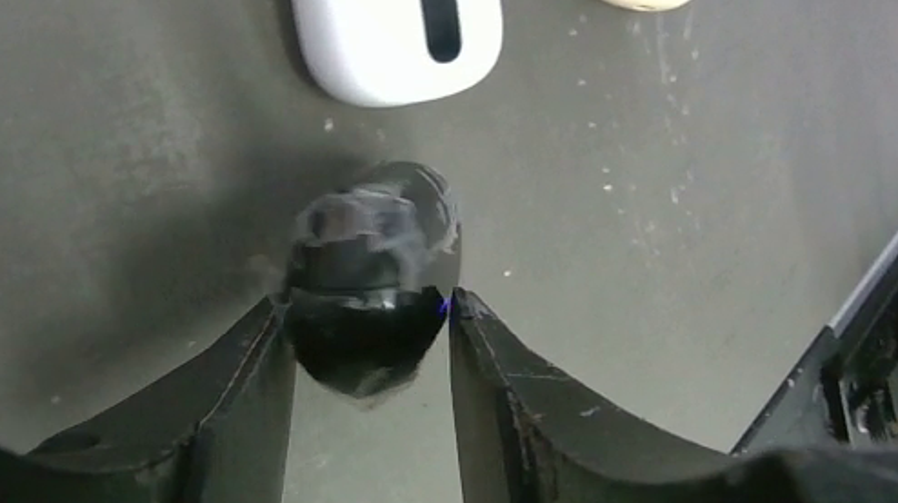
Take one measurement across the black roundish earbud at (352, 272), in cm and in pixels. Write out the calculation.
True span ~ 3.1 cm
Edge pixels: (290, 257), (449, 295)
Span in the image = sqrt((449 - 290)**2 + (295 - 257)**2) = 163 px
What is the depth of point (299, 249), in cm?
13.0
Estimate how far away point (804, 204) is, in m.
0.327
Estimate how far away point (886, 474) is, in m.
0.032
